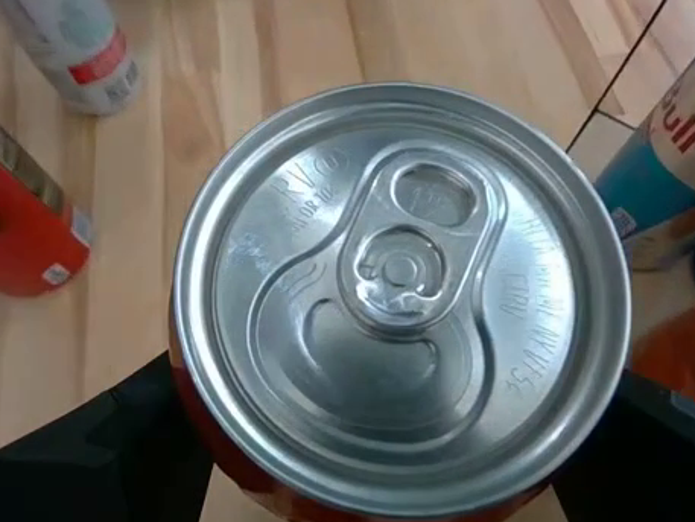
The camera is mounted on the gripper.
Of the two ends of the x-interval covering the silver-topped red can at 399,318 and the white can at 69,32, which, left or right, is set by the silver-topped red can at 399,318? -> right
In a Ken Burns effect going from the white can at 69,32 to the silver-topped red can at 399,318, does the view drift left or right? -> right
